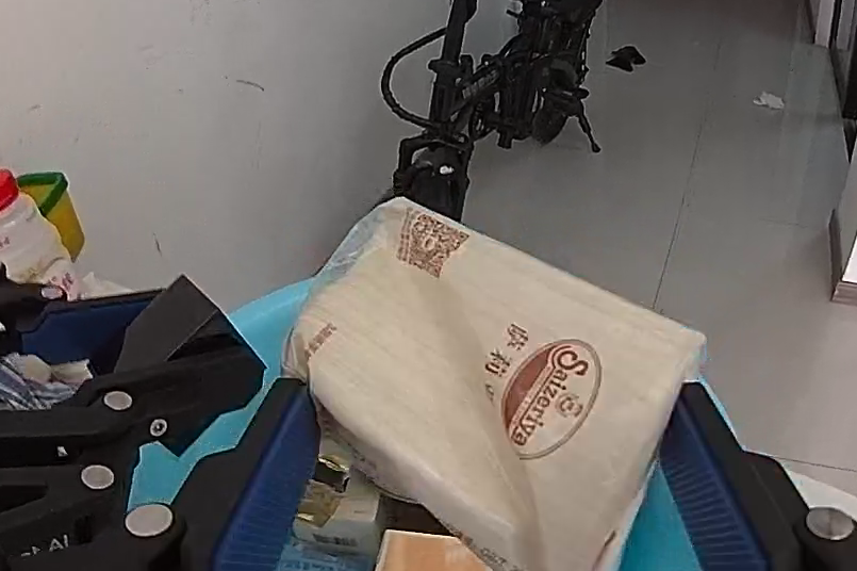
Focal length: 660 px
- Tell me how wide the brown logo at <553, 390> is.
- ~1.5 cm
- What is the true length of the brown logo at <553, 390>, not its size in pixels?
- ~2.1 cm
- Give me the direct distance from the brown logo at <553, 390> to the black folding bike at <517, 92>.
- ~167.0 cm
